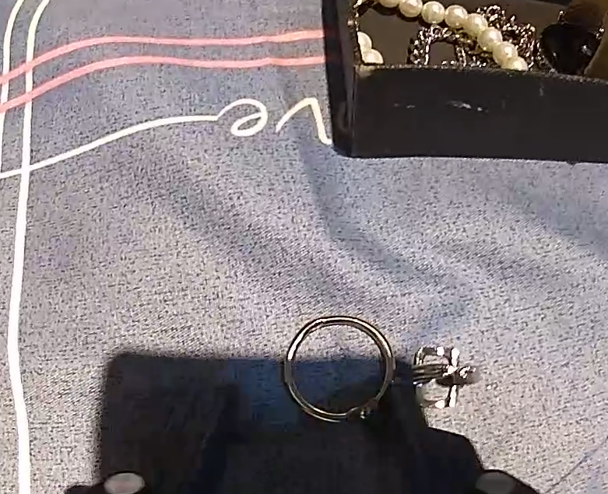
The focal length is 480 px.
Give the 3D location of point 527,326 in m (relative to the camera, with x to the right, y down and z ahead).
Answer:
(0.065, 0.022, 0.126)

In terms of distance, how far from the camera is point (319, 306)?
0.423 feet

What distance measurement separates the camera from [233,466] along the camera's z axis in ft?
0.370

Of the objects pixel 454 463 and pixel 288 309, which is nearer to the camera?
pixel 454 463

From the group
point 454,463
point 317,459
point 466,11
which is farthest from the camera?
point 466,11

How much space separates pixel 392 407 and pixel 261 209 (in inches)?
2.63

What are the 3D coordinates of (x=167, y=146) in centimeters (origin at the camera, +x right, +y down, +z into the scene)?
(-4.3, -3.2, 14.6)

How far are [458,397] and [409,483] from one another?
27mm

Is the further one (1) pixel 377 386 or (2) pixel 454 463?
(1) pixel 377 386

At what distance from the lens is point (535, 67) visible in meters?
0.163

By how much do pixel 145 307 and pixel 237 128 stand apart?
63 mm

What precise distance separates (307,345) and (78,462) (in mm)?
72

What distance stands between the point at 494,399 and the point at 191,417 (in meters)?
0.082

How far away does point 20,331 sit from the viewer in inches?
4.86

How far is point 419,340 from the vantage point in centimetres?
12.6

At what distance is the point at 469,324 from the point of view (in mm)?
127

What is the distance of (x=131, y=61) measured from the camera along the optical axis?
0.159 m

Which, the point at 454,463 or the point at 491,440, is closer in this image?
the point at 454,463

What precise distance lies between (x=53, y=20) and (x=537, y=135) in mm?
194

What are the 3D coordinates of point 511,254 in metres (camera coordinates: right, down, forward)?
(0.063, 0.002, 0.135)

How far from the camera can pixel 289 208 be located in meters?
0.140

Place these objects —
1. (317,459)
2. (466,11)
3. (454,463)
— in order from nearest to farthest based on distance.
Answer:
(454,463) < (317,459) < (466,11)

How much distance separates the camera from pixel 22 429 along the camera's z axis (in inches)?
4.41
